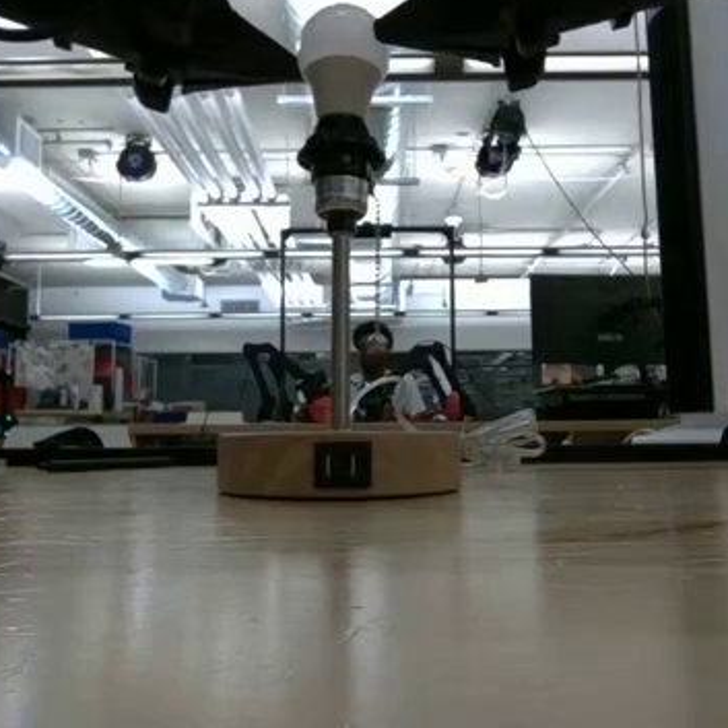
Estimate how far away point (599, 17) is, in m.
0.379
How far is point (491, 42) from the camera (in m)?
0.382
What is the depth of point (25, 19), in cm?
37.9
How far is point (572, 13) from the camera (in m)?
0.374
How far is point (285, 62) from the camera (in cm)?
42.4
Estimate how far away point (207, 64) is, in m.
0.394
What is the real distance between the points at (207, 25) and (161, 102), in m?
0.087
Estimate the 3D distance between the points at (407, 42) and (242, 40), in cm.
10.0
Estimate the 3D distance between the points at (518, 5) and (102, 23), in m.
0.229
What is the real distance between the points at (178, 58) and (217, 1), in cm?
4.6
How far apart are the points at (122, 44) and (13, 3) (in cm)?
5.9
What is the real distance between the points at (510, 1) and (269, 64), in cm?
15.9
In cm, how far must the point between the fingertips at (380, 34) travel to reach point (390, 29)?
1.0
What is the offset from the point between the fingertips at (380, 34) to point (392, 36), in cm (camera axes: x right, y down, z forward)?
0.7, 0.5, -0.8
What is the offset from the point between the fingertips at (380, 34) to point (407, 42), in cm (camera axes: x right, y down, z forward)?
1.6, 0.8, -0.7
